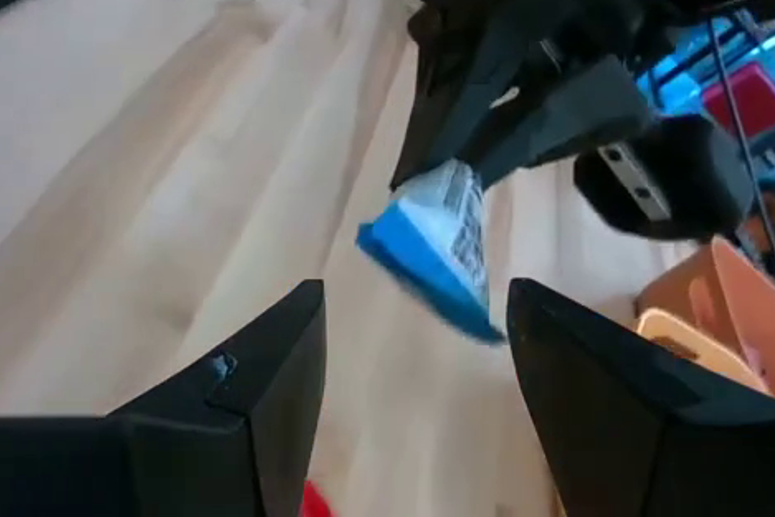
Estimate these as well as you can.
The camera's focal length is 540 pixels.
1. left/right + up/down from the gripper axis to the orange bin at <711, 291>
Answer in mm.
right: 236 mm, down: 136 mm
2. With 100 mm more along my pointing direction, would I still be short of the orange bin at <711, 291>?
yes
